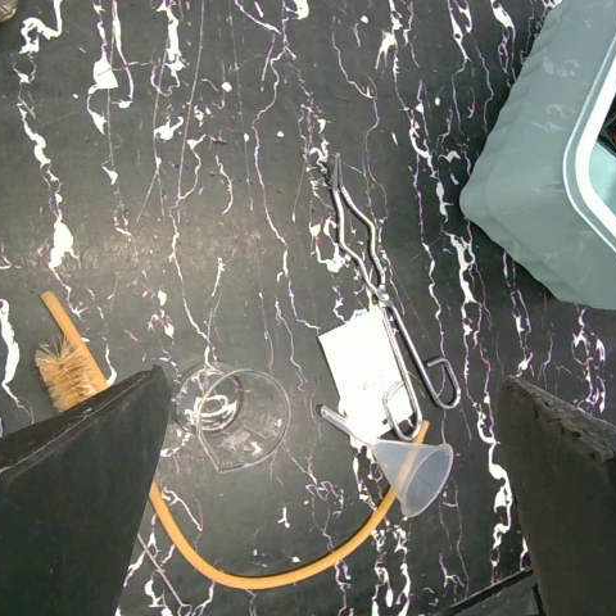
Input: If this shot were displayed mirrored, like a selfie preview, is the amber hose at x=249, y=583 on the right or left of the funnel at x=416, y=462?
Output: right
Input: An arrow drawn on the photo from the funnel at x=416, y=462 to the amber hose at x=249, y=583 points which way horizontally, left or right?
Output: left
